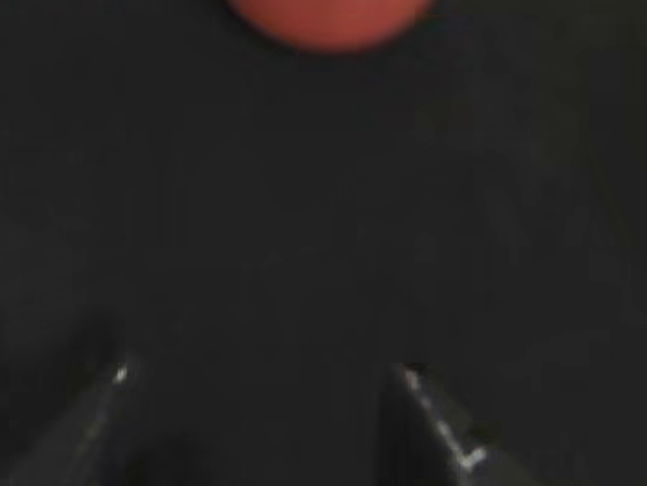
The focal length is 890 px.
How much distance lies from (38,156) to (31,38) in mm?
47

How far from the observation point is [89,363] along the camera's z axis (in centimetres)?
26.7

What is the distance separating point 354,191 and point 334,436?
0.266ft

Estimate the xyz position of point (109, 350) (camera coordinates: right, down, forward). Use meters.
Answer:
(-0.065, 0.033, 0.269)

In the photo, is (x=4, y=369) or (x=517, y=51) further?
(x=517, y=51)

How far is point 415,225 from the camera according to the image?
302 mm

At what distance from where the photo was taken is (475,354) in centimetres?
28.9

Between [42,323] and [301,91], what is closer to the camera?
[42,323]

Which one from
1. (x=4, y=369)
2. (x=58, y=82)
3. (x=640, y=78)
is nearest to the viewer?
(x=4, y=369)

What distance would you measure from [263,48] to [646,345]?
0.161m

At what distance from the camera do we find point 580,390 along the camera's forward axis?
29.1 centimetres

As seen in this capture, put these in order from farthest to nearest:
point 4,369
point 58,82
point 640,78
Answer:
point 640,78, point 58,82, point 4,369

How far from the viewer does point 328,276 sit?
29.0cm

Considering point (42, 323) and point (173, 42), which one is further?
point (173, 42)

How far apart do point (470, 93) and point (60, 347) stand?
0.549 feet

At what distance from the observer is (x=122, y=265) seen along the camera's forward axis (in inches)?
11.00

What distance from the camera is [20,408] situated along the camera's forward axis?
0.851ft

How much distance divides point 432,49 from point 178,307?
5.29 inches

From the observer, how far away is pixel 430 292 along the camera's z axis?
29.4cm

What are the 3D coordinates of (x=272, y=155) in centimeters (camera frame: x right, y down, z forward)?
(-1.7, -3.0, 30.2)

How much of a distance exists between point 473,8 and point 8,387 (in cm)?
21.4

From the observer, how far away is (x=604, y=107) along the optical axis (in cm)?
33.1

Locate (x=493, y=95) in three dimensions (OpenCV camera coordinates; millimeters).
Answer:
(61, -53, 325)
